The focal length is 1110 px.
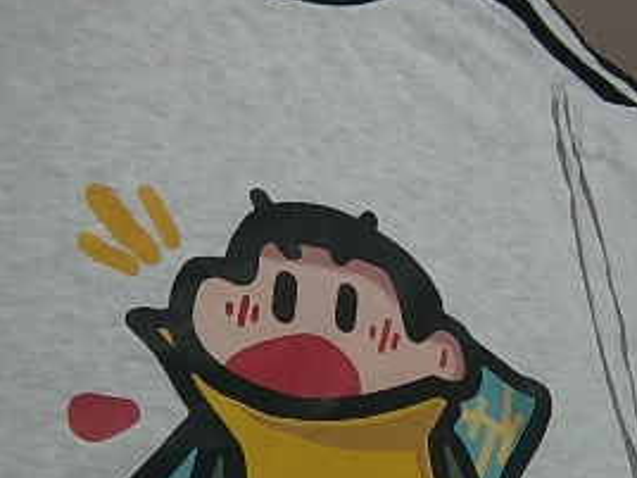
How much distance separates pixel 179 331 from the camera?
376mm

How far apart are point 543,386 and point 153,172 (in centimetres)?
19.3

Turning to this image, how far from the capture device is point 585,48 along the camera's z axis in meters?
0.574

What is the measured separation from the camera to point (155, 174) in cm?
39.3

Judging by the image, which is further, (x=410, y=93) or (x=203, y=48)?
(x=410, y=93)

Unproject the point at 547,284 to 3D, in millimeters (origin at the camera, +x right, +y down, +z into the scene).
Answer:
(104, 20, 496)

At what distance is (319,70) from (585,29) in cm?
19.6

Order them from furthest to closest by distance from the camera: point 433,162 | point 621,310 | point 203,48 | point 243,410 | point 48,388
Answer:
1. point 621,310
2. point 433,162
3. point 203,48
4. point 243,410
5. point 48,388

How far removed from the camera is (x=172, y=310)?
14.88 inches

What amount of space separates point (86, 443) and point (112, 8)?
15.8 centimetres

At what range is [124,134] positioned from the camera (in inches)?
15.41

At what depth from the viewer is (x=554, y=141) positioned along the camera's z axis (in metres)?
0.535

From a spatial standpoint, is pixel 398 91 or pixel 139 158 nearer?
pixel 139 158

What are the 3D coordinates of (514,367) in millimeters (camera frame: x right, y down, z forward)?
(84, 55, 465)

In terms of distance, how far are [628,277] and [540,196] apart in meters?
0.063

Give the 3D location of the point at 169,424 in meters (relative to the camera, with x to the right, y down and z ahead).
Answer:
(-0.048, 0.060, 0.362)

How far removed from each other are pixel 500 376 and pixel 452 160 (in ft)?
0.324

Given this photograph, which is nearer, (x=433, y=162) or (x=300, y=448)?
(x=300, y=448)

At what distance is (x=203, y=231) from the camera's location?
0.396 m

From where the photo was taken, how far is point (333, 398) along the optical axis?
15.90 inches

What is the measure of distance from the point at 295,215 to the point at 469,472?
0.122 metres

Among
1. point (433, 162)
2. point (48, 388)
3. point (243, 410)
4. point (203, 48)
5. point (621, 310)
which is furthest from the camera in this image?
point (621, 310)

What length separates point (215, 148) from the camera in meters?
0.412
